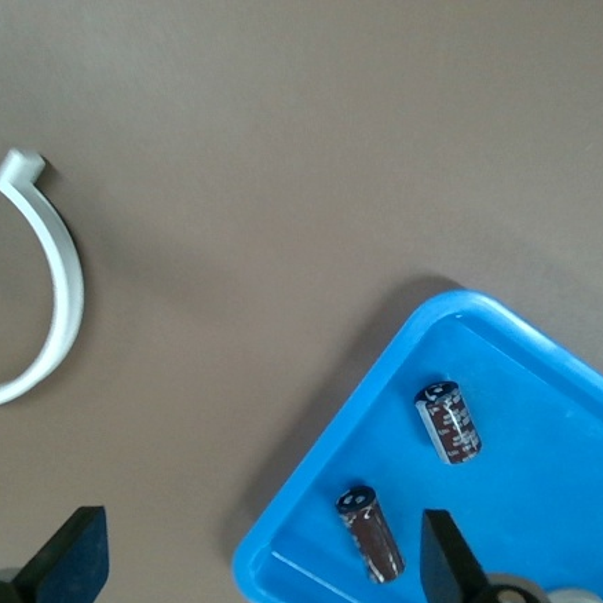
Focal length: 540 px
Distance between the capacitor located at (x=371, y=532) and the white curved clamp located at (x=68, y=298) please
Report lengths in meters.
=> The distance is about 0.248 m.
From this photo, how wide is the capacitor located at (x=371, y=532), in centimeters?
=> Looks like 2.5 cm.
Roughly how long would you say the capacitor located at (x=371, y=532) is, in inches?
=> It measures roughly 2.7 in.
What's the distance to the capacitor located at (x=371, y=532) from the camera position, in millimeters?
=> About 358 mm from the camera.
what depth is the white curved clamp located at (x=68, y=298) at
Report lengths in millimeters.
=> Maybe 329 mm.
